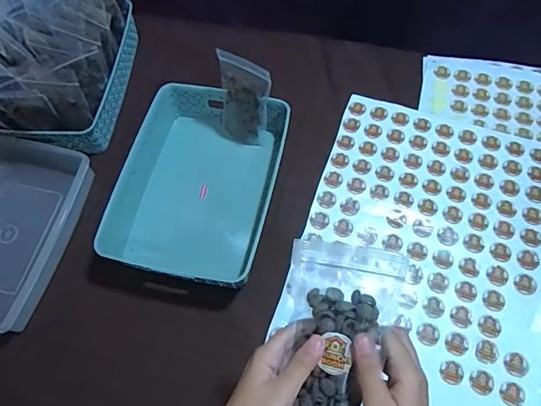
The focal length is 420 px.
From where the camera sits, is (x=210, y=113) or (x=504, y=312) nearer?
(x=504, y=312)

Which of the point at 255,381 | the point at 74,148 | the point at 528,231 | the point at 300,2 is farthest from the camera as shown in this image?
the point at 300,2

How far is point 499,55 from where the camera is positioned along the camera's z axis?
0.806m

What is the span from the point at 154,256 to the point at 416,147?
47.0 centimetres

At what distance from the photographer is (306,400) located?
14.21 inches

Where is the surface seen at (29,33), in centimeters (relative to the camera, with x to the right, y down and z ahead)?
(-38.7, -27.2, 67.1)

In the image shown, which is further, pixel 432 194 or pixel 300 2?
pixel 300 2

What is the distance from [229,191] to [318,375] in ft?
1.327

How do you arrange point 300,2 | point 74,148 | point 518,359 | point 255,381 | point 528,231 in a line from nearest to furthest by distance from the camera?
point 255,381 → point 518,359 → point 528,231 → point 74,148 → point 300,2

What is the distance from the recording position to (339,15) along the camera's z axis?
829 mm

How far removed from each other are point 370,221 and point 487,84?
0.361 meters

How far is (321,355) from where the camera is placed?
1.165 ft

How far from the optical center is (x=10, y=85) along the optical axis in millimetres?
636

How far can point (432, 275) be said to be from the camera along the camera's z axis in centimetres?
63.8

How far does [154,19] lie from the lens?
2.740 ft

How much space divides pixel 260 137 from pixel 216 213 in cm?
15.7

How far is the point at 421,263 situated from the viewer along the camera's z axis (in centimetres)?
64.5

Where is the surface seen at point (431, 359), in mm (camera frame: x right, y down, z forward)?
(222, 216, 588)

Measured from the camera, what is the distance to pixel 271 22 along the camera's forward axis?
0.861 metres

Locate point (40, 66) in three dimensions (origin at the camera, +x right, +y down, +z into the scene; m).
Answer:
(-0.349, -0.207, 0.634)

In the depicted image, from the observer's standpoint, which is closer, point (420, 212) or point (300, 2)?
point (420, 212)

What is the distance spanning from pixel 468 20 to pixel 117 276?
75.6cm

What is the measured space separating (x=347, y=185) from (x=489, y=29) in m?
0.405
